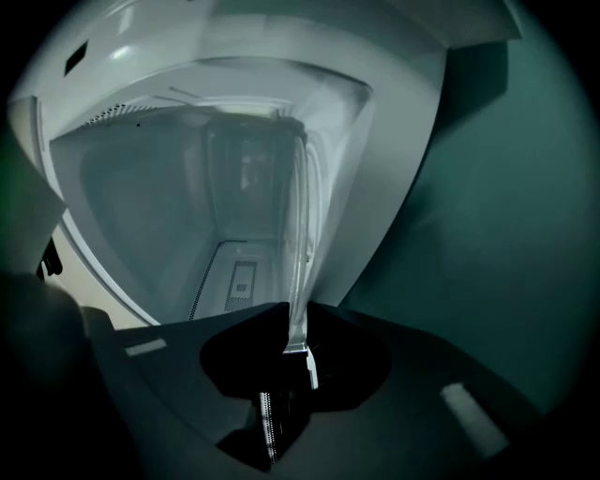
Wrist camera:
Q: which one closer to camera, point (232, 230) or point (269, 192)? Use a full sentence.
A: In the depth comparison of point (232, 230) and point (269, 192), the closer one is point (269, 192).
Q: Tell me how far into the scene point (229, 182) sits, measured from the camera. Use millimetres. Use a full sentence.
A: By my estimate, point (229, 182) is 273 mm from the camera.
Q: What's the distance to point (253, 261) from the camera position? Use millimetres. Use a full sentence.
A: The camera is separated from point (253, 261) by 362 mm.
Q: Could you estimate how far point (274, 240) is from the camera? Use millimetres. Use a full sentence.
A: Point (274, 240) has a depth from the camera of 393 mm.
Q: For this image, is the camera closer to point (218, 253) or not, when compared with point (252, 174)? (yes/no)
A: No
Q: Compute the norm of the vector from point (274, 240) to point (229, 182). Use millimetres. Use a full sentence.
A: Going straight from point (274, 240) to point (229, 182) covers 190 mm.
